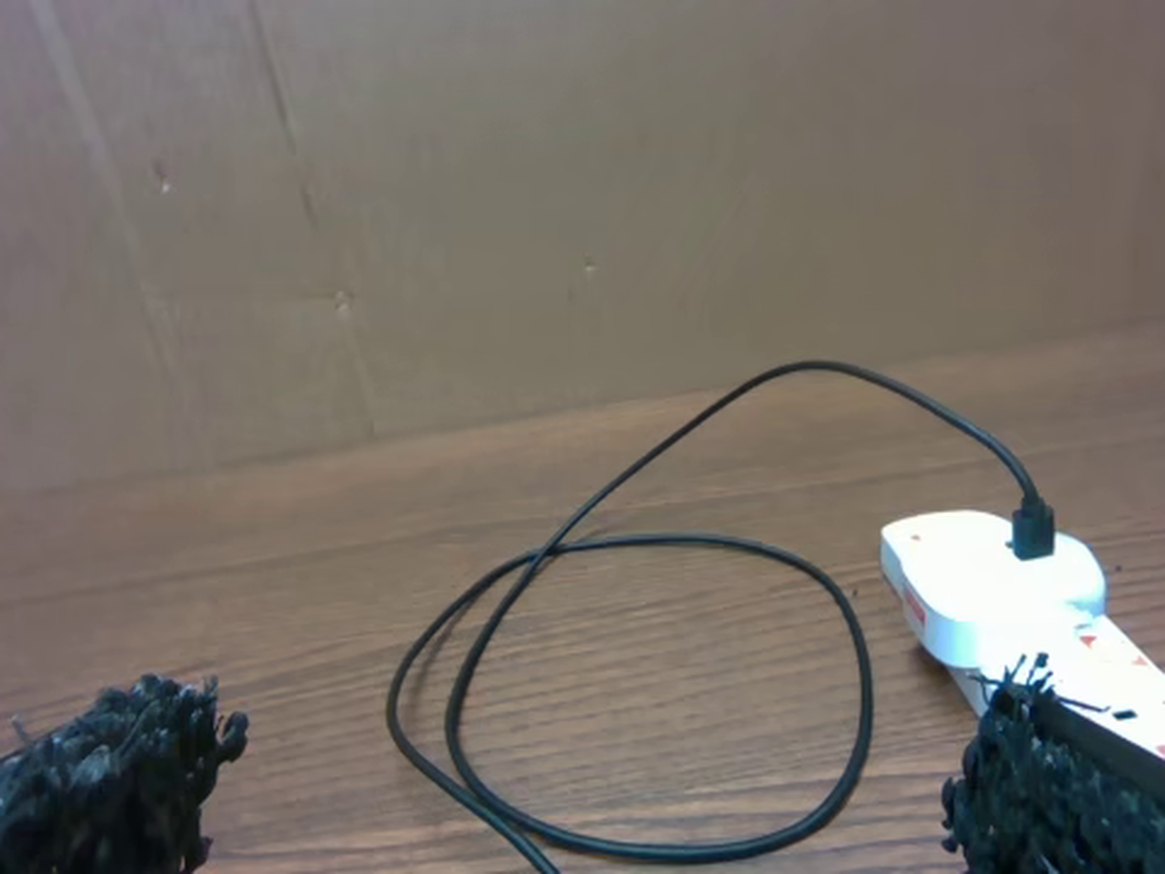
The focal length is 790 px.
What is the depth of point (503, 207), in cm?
57.3
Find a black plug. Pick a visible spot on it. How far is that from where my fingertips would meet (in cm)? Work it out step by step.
Where the fingertips would meet: pixel (597, 723), depth ≈ 9.5 cm
Black plug: pixel (1035, 513), depth ≈ 30.1 cm
Ahead = object depth - fingertip depth = 30.1 - 9.5 = 20.6 cm
Right of the fingertips ≈ 16.8 cm
Down from the fingertips ≈ -0.4 cm
Straight-line distance = sqrt(ahead^2 + right^2 + down^2) = sqrt(20.6^2 + 16.8^2 + (-0.4)^2) = 26.6 cm
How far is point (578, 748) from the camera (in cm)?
33.6
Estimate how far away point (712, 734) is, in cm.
33.0
